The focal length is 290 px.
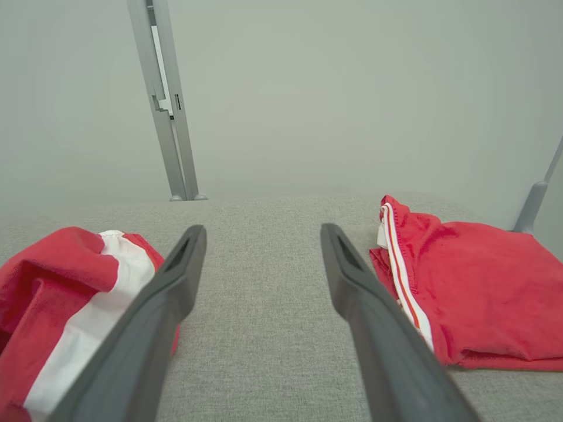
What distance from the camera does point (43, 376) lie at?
14.1cm

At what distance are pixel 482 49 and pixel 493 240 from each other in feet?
1.77

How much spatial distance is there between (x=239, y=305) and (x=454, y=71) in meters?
0.71

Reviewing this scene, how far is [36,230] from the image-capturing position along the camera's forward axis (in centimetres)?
39.0

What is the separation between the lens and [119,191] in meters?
0.76

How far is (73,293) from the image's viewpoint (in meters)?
0.17

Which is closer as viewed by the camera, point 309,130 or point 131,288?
point 131,288

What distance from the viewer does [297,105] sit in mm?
688

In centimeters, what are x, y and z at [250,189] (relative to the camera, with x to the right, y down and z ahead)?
(-8.5, -5.7, 78.7)

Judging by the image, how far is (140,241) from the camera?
267 millimetres

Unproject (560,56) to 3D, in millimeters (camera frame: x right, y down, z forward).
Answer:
(620, -343, 671)

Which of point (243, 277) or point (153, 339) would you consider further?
point (243, 277)

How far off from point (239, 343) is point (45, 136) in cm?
77.6

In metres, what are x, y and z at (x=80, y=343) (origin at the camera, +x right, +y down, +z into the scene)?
(-0.121, 0.081, 0.162)

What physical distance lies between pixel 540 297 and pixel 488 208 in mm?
684

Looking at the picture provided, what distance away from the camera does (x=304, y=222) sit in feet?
1.33

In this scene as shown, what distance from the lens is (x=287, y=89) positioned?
0.67 meters

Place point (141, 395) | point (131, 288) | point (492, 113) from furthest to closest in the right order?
point (492, 113) > point (131, 288) > point (141, 395)

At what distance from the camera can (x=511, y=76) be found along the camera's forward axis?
68.8 centimetres

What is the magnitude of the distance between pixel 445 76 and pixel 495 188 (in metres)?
0.35

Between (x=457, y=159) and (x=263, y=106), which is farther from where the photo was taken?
(x=457, y=159)

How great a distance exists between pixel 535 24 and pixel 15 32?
112.6 cm

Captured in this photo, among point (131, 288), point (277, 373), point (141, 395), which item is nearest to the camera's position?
point (141, 395)
